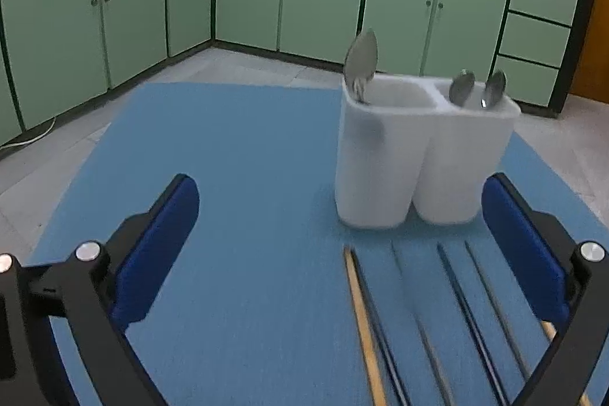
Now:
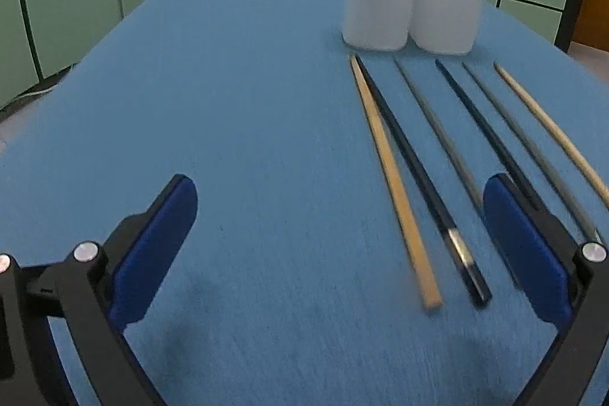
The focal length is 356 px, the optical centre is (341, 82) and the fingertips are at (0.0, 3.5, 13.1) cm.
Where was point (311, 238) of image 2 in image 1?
out of view
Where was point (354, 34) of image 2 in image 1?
[350, 211]
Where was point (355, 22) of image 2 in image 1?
[352, 198]
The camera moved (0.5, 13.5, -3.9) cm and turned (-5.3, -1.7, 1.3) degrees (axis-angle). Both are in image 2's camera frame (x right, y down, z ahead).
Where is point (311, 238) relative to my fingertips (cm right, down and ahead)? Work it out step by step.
Same point in image 1: out of view, so can't triangulate
Depth by eye ≈ 15.2 cm
Right of the camera ≈ -1.4 cm
Down from the camera ≈ 7.2 cm
Offset = (right, down, depth) - fingertips = (-1.4, 7.2, 15.2) - (0.0, 3.5, 13.1) = (-1.4, 3.7, 2.1) cm
Is that point where the fingertips would close? no
